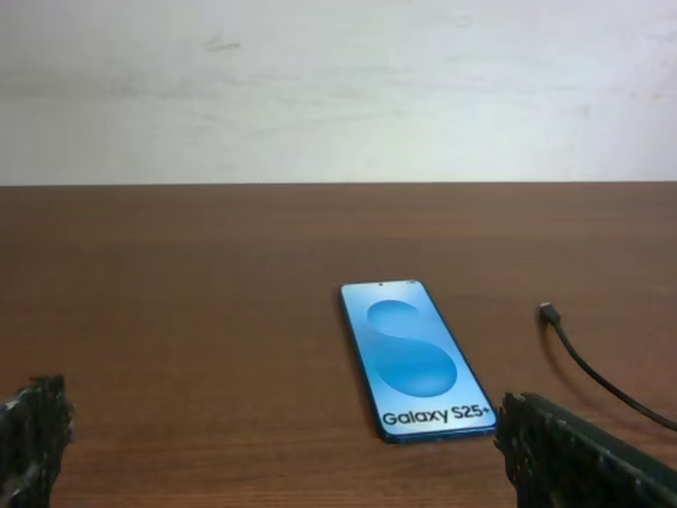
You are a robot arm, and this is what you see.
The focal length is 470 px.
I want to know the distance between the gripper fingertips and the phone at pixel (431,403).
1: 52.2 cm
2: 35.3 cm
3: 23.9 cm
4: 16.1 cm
3
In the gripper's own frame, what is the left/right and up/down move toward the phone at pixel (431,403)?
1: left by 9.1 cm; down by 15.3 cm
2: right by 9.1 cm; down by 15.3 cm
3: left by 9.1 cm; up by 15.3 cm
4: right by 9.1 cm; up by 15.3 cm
2
